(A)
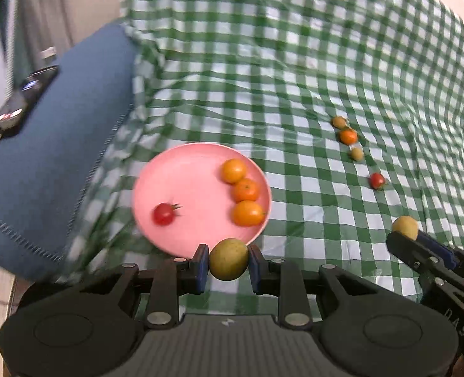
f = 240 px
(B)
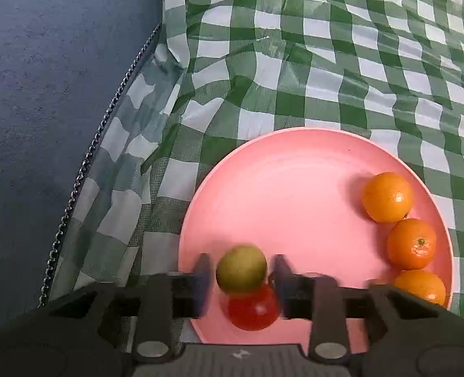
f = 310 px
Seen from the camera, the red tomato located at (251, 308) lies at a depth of 16.7 cm.
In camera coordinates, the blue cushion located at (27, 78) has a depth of 13.2 cm.
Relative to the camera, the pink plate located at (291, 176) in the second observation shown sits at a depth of 22.6 cm.
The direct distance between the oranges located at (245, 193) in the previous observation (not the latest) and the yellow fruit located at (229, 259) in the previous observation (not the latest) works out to 21.1 cm.
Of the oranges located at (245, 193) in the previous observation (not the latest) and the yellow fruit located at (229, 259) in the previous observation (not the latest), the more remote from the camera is the oranges.
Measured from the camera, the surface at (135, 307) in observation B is 8.8 cm away.
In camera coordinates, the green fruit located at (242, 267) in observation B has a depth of 13.1 cm.
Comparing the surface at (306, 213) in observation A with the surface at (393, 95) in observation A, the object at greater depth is the surface at (393, 95) in observation A.
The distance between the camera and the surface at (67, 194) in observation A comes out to 26.0 cm.
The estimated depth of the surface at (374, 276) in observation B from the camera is 19.5 cm.
